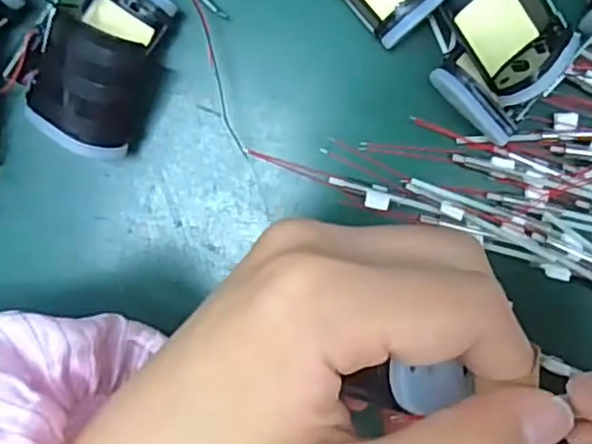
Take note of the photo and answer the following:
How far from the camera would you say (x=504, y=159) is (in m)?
0.23

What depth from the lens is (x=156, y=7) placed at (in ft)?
0.75

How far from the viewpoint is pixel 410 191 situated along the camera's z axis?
0.786 ft

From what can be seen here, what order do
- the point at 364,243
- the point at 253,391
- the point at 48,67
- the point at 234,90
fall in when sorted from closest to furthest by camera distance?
the point at 253,391 < the point at 364,243 < the point at 48,67 < the point at 234,90

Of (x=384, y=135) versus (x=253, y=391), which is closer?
(x=253, y=391)

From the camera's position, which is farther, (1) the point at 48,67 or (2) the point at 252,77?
(2) the point at 252,77

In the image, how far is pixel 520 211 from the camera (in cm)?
23.8

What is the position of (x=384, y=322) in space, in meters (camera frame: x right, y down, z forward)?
(0.018, 0.020, 0.134)

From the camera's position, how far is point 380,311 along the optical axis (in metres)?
0.13

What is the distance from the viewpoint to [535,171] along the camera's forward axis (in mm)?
238

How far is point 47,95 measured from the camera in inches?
9.02

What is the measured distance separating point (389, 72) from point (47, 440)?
0.17 meters

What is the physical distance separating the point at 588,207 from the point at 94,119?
0.17m

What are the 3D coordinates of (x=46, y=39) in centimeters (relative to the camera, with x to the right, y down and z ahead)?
(-8.1, -6.0, 22.8)

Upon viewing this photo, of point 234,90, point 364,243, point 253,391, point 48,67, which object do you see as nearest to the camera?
point 253,391

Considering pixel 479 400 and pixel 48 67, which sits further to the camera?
pixel 48 67

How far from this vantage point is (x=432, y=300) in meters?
0.14

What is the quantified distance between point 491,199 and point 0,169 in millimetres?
174

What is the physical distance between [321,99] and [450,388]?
13.7cm

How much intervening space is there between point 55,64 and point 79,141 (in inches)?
1.03

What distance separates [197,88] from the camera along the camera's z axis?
0.25 meters

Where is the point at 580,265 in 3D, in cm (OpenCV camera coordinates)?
(10.4, 1.6, 23.6)
